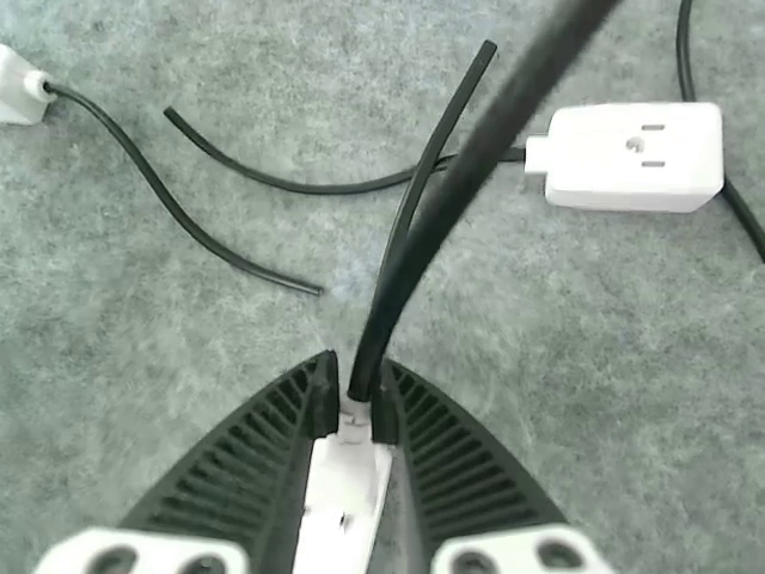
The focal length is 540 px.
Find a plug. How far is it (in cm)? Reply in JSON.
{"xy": [610, 156], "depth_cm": 16.8}
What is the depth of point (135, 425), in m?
0.181
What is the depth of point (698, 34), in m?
0.197
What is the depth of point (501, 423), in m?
0.173
